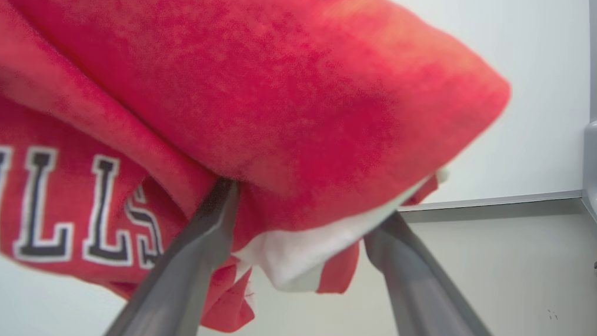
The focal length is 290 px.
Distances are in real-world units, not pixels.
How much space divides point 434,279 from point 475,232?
30.45 inches

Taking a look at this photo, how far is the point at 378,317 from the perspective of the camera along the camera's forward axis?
628 mm

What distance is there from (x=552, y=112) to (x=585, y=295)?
0.34 m

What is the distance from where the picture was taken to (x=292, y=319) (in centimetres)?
70.0

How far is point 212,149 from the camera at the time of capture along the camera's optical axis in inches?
3.56

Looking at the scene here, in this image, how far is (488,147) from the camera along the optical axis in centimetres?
63.4

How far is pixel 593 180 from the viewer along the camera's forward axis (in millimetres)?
580

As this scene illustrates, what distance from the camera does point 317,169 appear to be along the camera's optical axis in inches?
3.54

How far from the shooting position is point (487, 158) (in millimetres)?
648

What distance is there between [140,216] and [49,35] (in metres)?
0.06

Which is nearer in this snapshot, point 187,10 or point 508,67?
point 187,10

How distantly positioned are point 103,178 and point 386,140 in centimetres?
9.0

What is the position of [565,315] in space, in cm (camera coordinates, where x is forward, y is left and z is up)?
(49.8, -45.8, -25.4)

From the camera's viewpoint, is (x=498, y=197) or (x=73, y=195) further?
(x=498, y=197)

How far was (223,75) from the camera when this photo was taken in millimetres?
77

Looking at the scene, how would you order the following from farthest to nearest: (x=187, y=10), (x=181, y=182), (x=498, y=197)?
1. (x=498, y=197)
2. (x=181, y=182)
3. (x=187, y=10)

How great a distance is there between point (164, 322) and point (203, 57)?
0.06 m

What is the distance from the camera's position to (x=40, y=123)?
0.264ft

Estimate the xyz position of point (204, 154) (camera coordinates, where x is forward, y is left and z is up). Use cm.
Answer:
(9.3, 3.1, 0.4)

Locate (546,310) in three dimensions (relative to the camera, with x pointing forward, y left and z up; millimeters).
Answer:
(518, -439, -253)

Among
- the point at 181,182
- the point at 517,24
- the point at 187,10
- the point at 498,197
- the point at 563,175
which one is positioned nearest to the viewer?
the point at 187,10

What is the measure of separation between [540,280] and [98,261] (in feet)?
2.42

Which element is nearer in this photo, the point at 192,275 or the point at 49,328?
the point at 192,275
